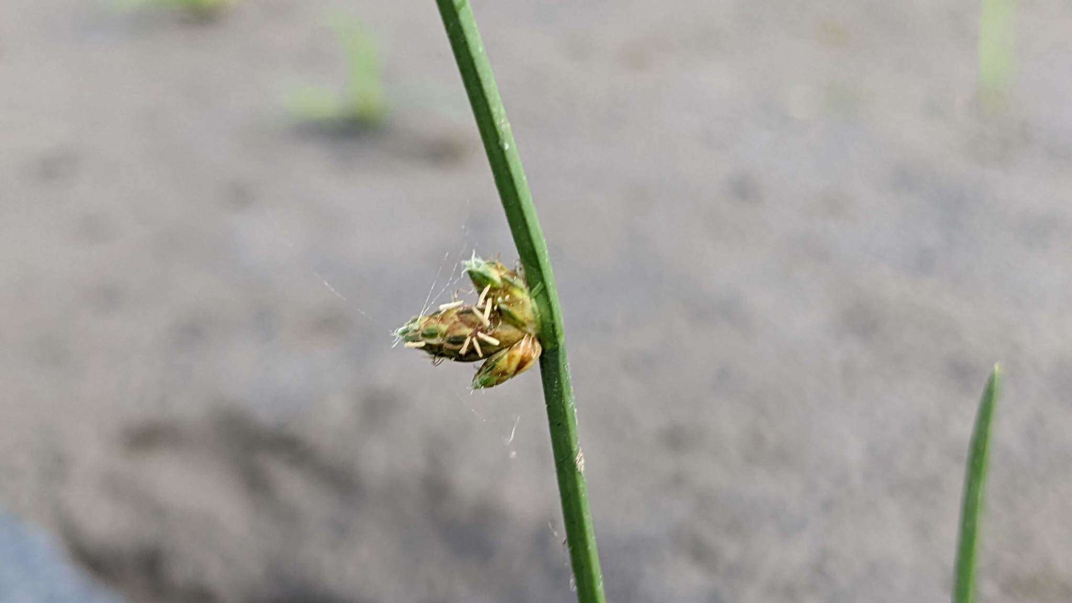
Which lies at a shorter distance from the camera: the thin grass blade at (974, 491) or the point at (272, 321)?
the thin grass blade at (974, 491)
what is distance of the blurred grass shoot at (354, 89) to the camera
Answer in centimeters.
I'd estimate 32.9 centimeters.
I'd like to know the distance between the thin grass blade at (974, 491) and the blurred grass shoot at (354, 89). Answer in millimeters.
Around 242 millimeters, point to point.
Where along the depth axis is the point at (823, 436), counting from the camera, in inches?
I'd say 8.2 inches.
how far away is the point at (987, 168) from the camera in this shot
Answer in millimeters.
Looks like 283 millimeters.
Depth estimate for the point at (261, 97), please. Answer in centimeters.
Roughly 34.2 centimeters from the viewpoint.
